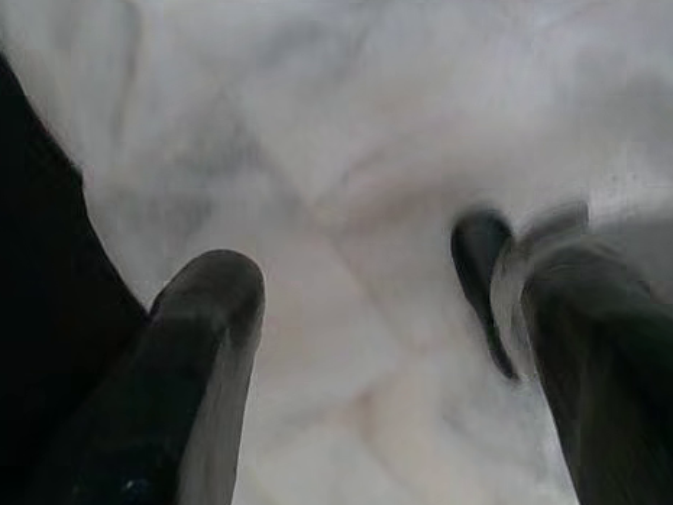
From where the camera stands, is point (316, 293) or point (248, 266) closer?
point (248, 266)
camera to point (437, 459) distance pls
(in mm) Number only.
649
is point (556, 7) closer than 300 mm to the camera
No.
